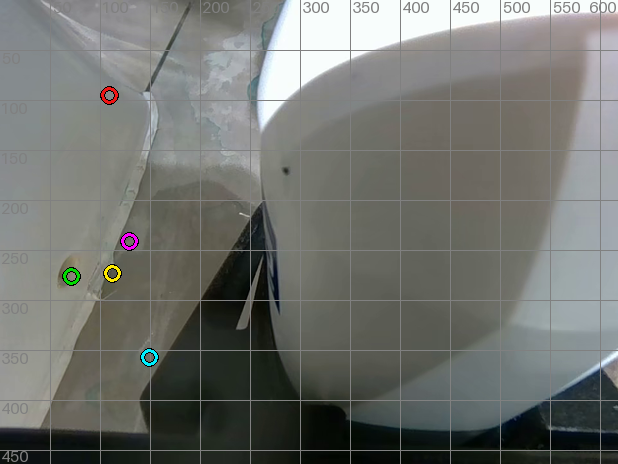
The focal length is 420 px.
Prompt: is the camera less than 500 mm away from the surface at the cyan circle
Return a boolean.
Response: true

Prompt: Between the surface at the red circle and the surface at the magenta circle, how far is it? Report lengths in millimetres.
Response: 90

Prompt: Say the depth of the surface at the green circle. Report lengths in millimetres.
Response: 247

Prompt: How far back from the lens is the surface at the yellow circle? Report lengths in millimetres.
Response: 266

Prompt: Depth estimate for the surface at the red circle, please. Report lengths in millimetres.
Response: 255

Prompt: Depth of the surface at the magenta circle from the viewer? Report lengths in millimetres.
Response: 273

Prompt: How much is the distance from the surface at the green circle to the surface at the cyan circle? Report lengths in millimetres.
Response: 65

